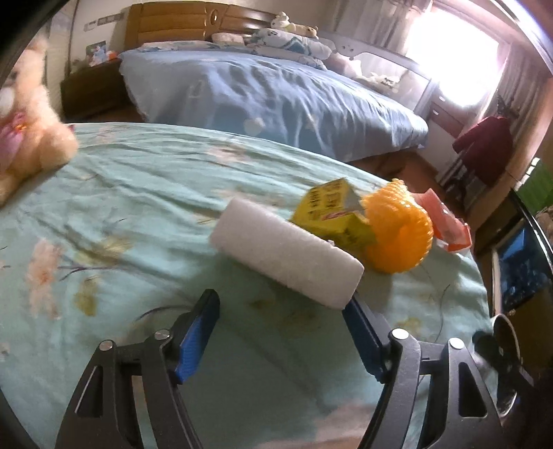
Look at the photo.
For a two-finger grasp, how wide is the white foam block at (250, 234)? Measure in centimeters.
about 2.7 cm
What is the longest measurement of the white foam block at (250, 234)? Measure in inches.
about 3.0 in
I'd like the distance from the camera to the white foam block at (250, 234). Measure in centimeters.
about 10.4 cm
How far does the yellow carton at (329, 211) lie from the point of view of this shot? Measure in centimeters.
about 13.3 cm
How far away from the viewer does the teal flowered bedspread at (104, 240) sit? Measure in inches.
about 4.8 in
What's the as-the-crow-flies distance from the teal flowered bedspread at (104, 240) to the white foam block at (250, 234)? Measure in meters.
about 0.120 m
